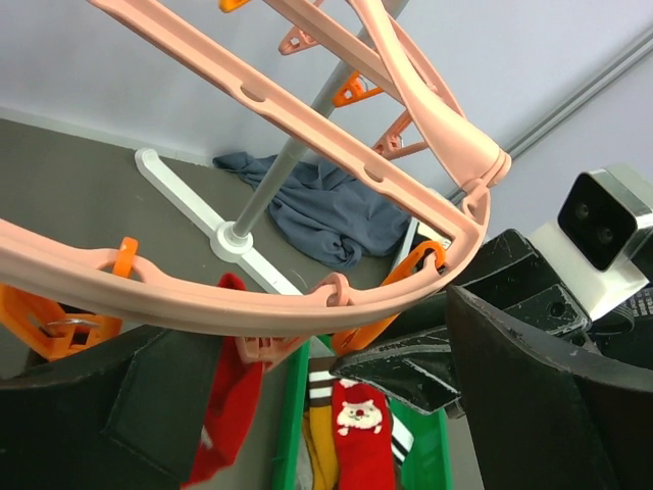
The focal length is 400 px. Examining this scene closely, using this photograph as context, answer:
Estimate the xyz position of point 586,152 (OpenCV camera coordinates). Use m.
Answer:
(0.504, -0.184, 0.782)

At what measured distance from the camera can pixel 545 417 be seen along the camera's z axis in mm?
77

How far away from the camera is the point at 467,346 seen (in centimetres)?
12.2

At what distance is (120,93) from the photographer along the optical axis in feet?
1.837

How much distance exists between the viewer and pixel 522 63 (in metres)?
0.704

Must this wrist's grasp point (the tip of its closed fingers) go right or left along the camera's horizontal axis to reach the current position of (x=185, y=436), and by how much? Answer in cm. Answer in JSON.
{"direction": "left", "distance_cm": 4.2}

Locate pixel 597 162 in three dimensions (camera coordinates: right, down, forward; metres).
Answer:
(0.515, -0.161, 0.764)

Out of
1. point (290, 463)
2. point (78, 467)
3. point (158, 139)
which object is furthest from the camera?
point (158, 139)

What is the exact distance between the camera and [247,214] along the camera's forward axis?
543 mm

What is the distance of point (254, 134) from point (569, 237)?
57.0 cm

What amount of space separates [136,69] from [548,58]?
686 mm

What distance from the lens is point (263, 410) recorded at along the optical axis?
1.633 feet

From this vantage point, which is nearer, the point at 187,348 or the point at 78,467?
the point at 78,467

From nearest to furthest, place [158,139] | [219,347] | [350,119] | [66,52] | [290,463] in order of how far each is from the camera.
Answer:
[219,347] < [290,463] < [66,52] < [158,139] < [350,119]

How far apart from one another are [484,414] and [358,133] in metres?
0.694

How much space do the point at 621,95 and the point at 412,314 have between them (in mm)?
800

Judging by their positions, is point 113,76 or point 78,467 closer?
point 78,467

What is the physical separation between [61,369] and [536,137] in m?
0.948

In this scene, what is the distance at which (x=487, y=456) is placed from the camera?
4.22 inches

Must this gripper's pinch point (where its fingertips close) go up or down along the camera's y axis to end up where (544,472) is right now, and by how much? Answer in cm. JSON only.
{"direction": "down", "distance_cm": 2.6}

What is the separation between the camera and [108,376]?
0.075m

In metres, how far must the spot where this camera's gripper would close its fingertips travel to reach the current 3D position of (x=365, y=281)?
0.596

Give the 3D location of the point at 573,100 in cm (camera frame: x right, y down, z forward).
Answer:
(48.4, -29.0, 78.8)

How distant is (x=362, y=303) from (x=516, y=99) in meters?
0.796

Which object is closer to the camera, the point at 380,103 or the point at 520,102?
the point at 380,103

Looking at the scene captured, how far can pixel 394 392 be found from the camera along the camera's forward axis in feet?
0.702

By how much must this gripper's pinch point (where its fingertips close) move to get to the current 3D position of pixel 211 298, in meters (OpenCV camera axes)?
(-0.031, -0.006, -0.049)
